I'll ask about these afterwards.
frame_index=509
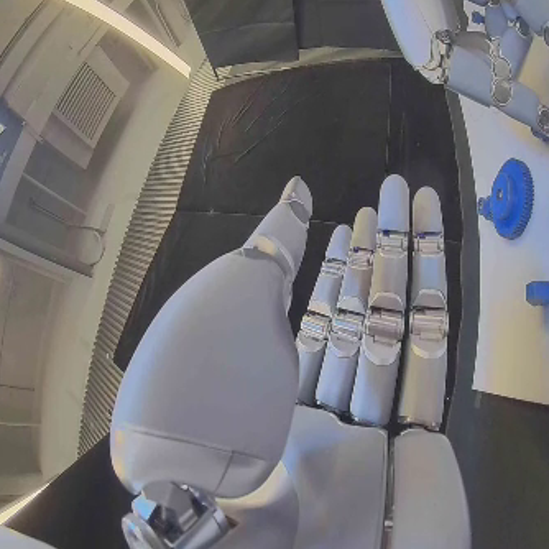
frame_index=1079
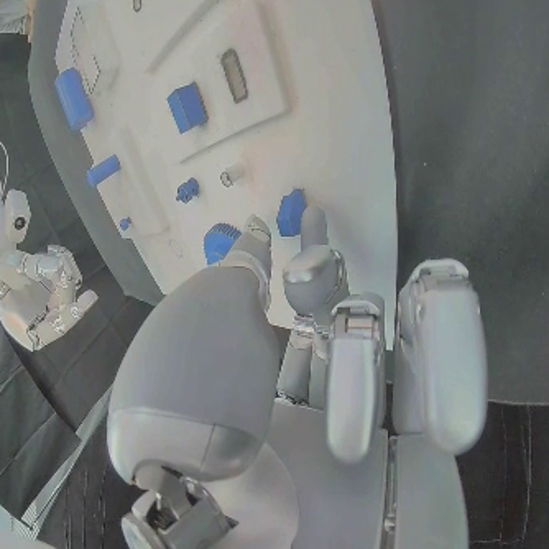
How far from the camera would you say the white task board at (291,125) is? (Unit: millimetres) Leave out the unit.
118
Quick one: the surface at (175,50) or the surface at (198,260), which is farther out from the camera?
surface at (198,260)
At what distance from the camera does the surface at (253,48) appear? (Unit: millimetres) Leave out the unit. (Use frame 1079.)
94
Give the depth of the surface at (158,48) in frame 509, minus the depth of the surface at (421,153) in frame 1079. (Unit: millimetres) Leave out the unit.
1167
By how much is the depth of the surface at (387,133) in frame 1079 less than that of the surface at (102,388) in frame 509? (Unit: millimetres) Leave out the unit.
947
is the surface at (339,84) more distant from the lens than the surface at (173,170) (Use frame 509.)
no
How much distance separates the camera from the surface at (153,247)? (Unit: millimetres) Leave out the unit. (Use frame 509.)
1134
